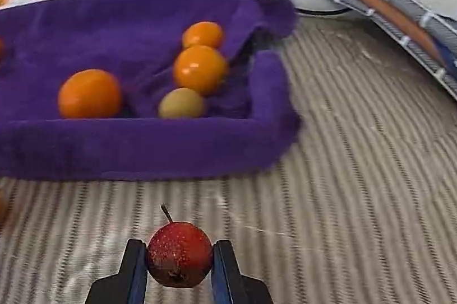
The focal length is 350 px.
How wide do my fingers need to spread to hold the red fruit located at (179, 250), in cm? about 2.1 centimeters
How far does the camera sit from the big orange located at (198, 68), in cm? about 20.9 centimeters
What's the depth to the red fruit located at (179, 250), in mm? about 107 millimeters
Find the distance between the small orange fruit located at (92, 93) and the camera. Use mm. about 204 millimeters
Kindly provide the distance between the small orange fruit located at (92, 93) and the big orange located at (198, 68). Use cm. about 6.7 centimeters
